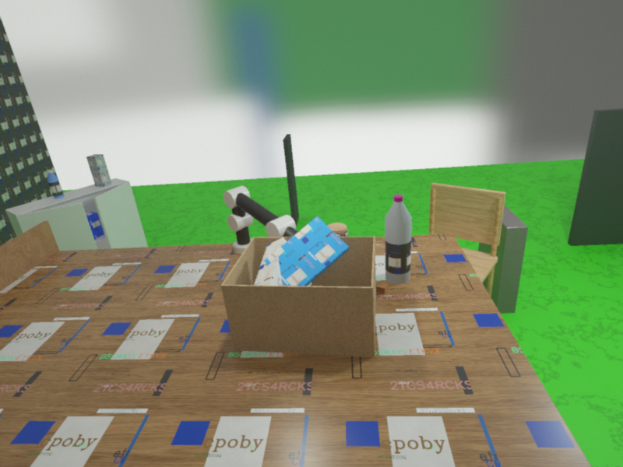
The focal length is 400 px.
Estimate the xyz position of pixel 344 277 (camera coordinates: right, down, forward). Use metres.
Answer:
(0.111, 0.147, 1.338)

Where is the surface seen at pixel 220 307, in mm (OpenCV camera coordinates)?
(-309, 251, 1365)

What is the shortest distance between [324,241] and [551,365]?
174.1 centimetres

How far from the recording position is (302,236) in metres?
1.175

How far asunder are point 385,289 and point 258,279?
458 mm

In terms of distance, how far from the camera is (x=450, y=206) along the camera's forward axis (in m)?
2.404

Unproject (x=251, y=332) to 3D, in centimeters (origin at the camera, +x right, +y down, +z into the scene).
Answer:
(-16.6, 27.7, 111.7)

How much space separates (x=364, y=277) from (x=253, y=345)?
1.395 feet

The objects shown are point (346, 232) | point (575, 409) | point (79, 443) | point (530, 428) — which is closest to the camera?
point (530, 428)

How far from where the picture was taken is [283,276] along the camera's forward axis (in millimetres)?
1129

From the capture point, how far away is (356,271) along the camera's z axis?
1.320m

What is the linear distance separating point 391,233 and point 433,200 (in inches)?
48.31

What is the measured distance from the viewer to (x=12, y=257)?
165.5cm

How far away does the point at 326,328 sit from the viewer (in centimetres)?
106.9

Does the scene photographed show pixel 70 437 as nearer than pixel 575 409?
Yes

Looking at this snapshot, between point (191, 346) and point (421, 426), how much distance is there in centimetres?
67.7

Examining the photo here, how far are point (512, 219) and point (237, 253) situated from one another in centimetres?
170.0

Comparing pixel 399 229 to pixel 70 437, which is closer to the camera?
pixel 70 437

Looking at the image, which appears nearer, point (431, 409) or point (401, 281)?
point (431, 409)

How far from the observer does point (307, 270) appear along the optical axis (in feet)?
3.686

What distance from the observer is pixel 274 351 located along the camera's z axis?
113.3 cm

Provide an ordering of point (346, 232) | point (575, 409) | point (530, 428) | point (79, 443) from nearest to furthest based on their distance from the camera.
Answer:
point (530, 428)
point (79, 443)
point (346, 232)
point (575, 409)

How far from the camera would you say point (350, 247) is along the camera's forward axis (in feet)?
4.220
